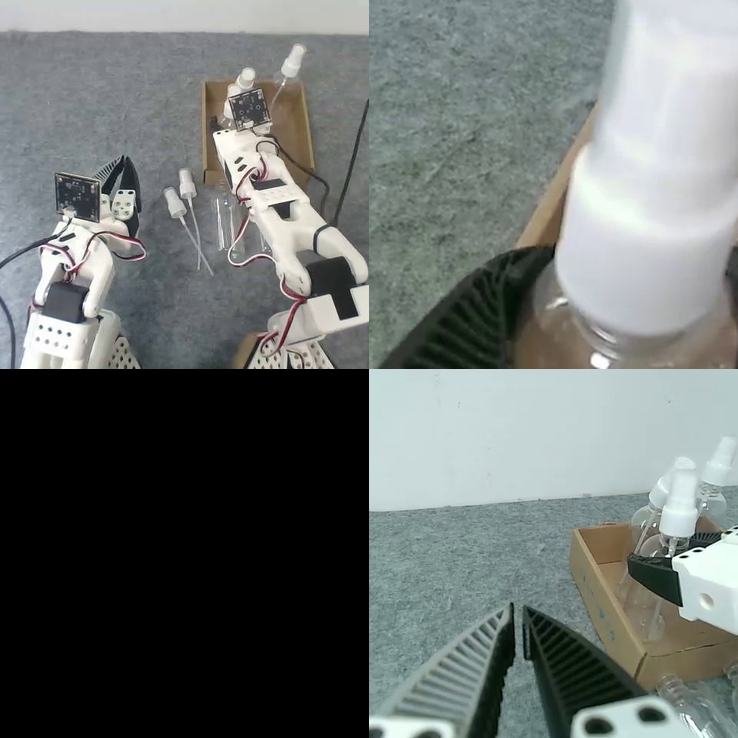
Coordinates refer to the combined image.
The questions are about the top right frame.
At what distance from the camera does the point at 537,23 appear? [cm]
30.9 cm
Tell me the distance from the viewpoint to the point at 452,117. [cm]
27.2 cm
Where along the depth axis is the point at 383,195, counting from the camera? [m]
0.248 m
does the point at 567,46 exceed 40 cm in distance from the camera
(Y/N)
N
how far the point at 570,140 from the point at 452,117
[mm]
52 mm
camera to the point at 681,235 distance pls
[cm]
8.8 cm
